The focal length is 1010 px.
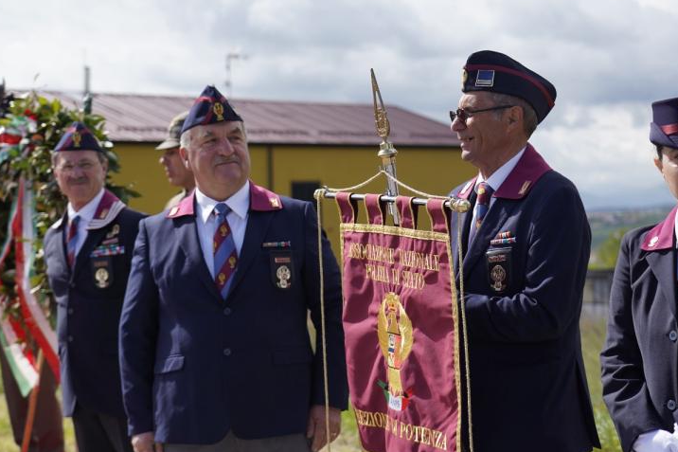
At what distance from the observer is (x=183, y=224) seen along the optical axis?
4035 millimetres

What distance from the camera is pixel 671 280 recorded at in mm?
3316

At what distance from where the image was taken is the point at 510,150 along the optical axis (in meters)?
3.54

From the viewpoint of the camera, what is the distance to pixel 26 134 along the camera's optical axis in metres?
6.47

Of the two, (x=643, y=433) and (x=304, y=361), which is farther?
(x=304, y=361)

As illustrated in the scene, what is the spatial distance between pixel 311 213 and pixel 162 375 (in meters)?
0.86

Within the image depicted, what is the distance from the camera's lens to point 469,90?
3.57m

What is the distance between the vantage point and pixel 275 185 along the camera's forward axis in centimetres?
2398

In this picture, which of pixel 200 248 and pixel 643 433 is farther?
pixel 200 248

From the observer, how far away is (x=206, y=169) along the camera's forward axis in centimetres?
398

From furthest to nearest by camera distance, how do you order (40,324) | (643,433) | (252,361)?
(40,324) > (252,361) > (643,433)

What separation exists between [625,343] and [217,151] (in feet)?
5.57

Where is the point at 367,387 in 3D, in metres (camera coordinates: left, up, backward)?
(-0.11, -0.59, -3.70)

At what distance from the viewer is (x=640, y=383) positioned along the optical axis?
3427mm

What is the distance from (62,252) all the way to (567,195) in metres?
2.95

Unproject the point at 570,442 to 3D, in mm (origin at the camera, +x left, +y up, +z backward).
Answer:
(-760, -712, -3325)

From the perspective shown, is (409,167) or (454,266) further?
(409,167)

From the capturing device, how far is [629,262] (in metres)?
3.54

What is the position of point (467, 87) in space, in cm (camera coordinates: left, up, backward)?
(-45, 49, -357)

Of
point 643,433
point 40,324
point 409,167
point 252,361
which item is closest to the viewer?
point 643,433

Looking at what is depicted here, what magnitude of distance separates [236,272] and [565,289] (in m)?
1.30

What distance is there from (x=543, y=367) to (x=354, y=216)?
2.98 feet

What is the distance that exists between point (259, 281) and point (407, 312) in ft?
2.29
